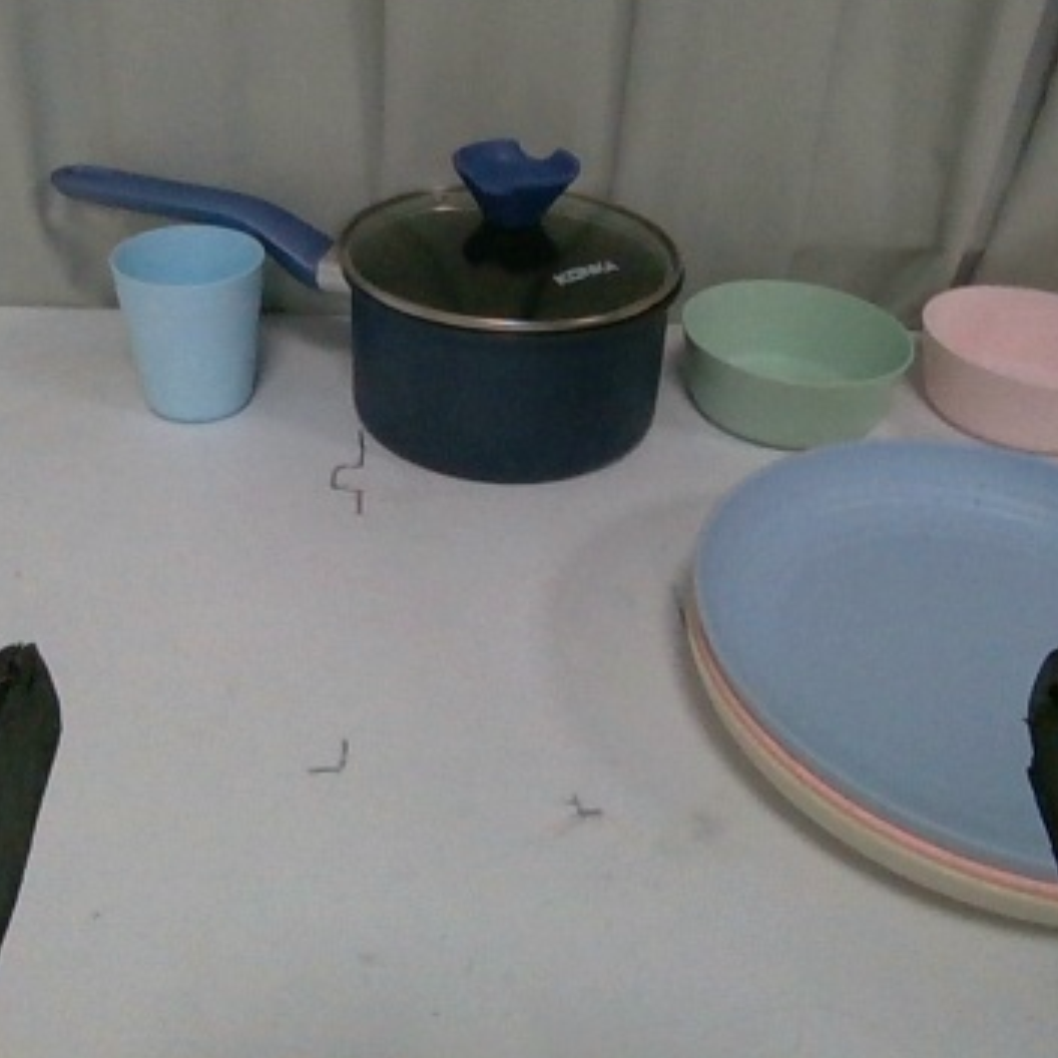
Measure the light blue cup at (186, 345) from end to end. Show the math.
Physical size ≈ 10.2 cm
Edge pixels: (186, 226), (186, 422)
Size in pixels = 422 − 226 = 196 px
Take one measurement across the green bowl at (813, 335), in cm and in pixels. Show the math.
Physical size ≈ 11.3 cm
Edge pixels: (683, 363), (909, 363)
Size in pixels = 909 − 683 = 226 px
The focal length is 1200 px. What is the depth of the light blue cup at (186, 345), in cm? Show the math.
Distance = focal length × physical size ÷ size in pixels = 1200 × 10.2 ÷ 196 = 62.4 cm
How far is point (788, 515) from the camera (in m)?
0.521
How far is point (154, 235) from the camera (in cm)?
62.0
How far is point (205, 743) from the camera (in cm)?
43.2
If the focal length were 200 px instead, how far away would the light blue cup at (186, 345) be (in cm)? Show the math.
Distance = focal length × physical size ÷ size in pixels = 200 × 10.2 ÷ 196 = 10.4 cm
